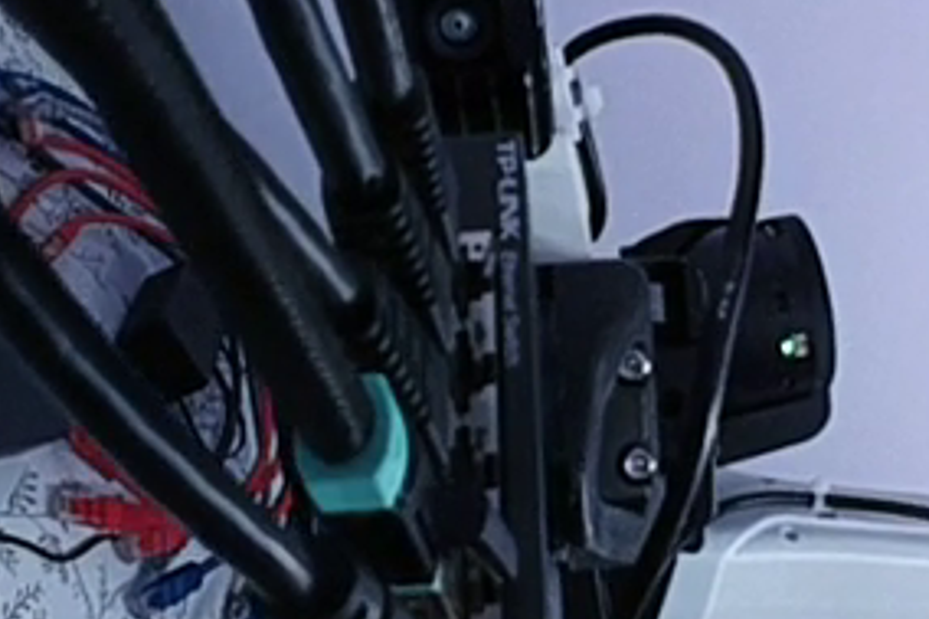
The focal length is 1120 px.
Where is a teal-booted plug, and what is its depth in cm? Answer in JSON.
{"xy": [368, 483], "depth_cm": 8.9}
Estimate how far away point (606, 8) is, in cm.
78.5
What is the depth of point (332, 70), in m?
0.10
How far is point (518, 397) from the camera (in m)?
0.13
